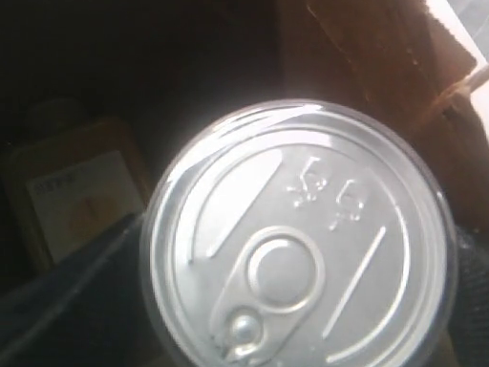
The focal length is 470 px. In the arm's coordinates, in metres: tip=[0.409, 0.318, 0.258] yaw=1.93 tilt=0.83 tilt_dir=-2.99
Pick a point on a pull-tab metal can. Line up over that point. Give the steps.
Pull-tab metal can: pixel (298, 246)
Going straight down, the gripper lands at: (299, 254)
Offset right in the image ≈ -0.007 m
Offset up in the image ≈ -0.006 m
Image right, in the arm's axes = (cos(yaw), sin(yaw)) = (cos(1.93), sin(1.93)) = (-0.352, 0.936)
Image up, in the arm's axes = (-sin(yaw), cos(yaw)) = (-0.936, -0.352)
Move = offset right × image right + offset up × image up = -0.007 × (-0.352, 0.936) + (-0.006) × (-0.936, -0.352) = (0.008, -0.004) m
Goal = tip + move = (0.409, 0.318) + (0.008, -0.004) = (0.417, 0.314) m
Length of the move = √(0.008² + (-0.004)²) = 0.009 m
Lined up before the move (within 0.02 m)? 0.009 < 0.02, so yes
